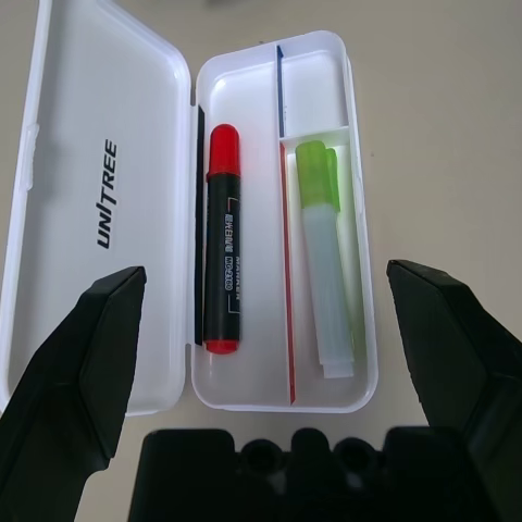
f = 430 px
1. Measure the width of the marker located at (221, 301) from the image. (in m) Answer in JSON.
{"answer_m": 0.016}
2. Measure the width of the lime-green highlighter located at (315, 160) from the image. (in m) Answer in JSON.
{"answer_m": 0.014}
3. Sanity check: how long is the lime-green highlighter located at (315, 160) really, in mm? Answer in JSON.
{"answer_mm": 109}
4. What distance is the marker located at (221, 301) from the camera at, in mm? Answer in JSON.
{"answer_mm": 203}
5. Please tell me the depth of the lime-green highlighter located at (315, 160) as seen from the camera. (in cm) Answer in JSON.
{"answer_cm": 20.2}
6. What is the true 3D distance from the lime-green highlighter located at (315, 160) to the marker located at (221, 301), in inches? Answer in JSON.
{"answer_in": 3.2}
